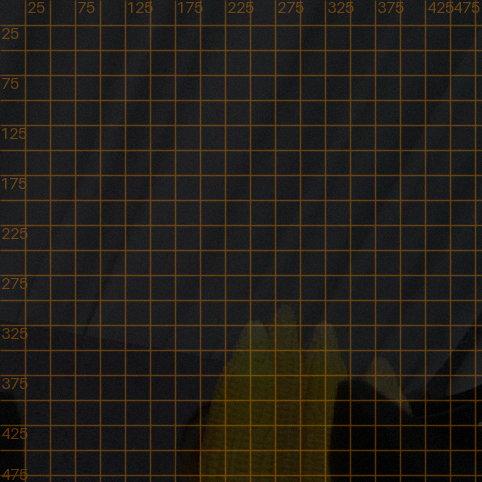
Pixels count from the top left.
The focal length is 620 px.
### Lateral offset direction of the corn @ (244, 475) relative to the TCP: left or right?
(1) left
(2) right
2

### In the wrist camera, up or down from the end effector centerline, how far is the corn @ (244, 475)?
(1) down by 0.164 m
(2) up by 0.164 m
1

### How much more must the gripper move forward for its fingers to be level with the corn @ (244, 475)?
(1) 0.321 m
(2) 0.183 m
2

